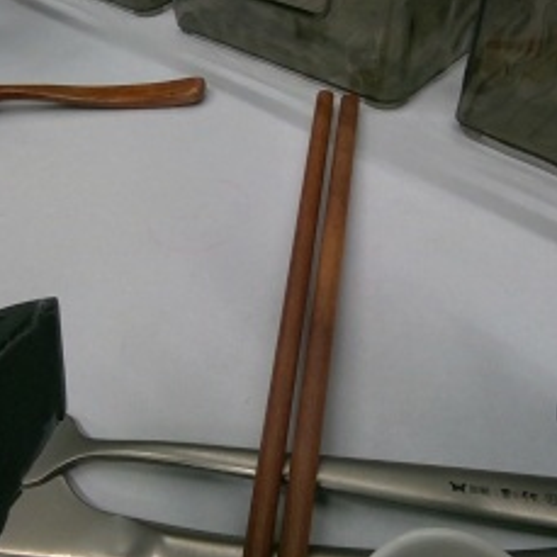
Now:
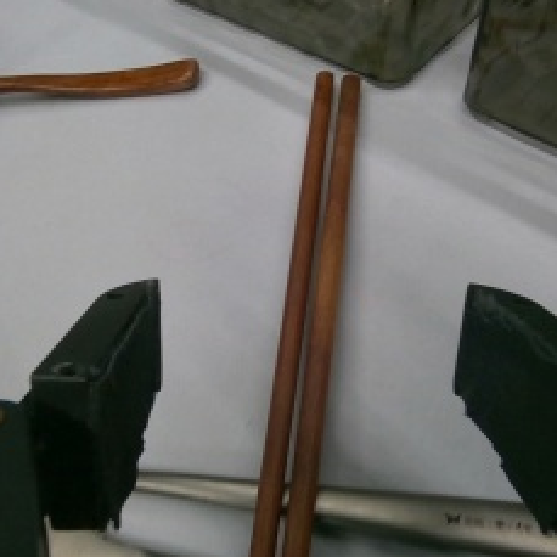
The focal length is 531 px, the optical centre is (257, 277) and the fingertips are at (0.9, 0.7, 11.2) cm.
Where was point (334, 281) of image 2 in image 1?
[335, 267]
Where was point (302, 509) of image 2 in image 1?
[304, 478]
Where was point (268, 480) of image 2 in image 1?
[268, 451]
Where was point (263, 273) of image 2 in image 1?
[264, 261]
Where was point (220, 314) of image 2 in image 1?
[219, 299]
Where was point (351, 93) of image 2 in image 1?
[350, 109]
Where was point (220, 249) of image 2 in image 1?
[220, 240]
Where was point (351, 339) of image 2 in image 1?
[351, 324]
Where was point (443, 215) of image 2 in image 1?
[439, 216]
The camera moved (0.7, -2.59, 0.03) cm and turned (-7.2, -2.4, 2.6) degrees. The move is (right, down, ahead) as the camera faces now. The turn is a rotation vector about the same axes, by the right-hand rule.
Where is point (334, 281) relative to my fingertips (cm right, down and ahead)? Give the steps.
Match in image 1: (335, 267)
Lens distortion: small
With the camera's turn undone = (335, 267) rotated by (7.2, 2.4, -2.6) degrees = (357, 195)
Parallax in y = 195 - 281 = -86 px
Pixels from centre = 195 - 277 = -82 px
Depth = (focal length · move down - pixels from centre · move ahead) / parallax = (531 · (-2.59) - (-82) · 0.03) / (-86) = (-1375.29 - (-2.46)) / (-86) = -1372.83 / (-86) = 16.0 cm
Right of the camera = (x - centre x) · depth / focal length = (334 - 257) · 16.0 / 531 = 2.3 cm
Down from the camera = (y - centre y) · depth / focal length = (281 - 277) · 16.0 / 531 = 0.1 cm
From the fingertips = (right, down, depth) - fingertips = (2.3, 0.1, 16.0) - (0.9, 0.7, 11.2) = (1.4, -0.6, 4.8) cm
Between the fingers? no
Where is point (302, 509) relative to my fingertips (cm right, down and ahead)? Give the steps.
Match in image 1: (304, 478)
Lens distortion: small
With the camera's turn undone = (304, 478) rotated by (7.2, 2.4, -2.6) degrees = (332, 403)
Parallax in y = 403 - 509 = -106 px
Pixels from centre = 403 - 277 = 126 px
Depth = (focal length · move down - pixels from centre · move ahead) / parallax = (531 · (-2.59) - 126 · 0.03) / (-106) = (-1375.29 - 3.78) / (-106) = -1379.07 / (-106) = 13.0 cm
Right of the camera = (x - centre x) · depth / focal length = (302 - 257) · 13.0 / 531 = 1.1 cm
Down from the camera = (y - centre y) · depth / focal length = (509 - 277) · 13.0 / 531 = 5.7 cm
From the fingertips = (right, down, depth) - fingertips = (1.1, 5.7, 13.0) - (0.9, 0.7, 11.2) = (0.2, 5.0, 1.8) cm
Between the fingers? no
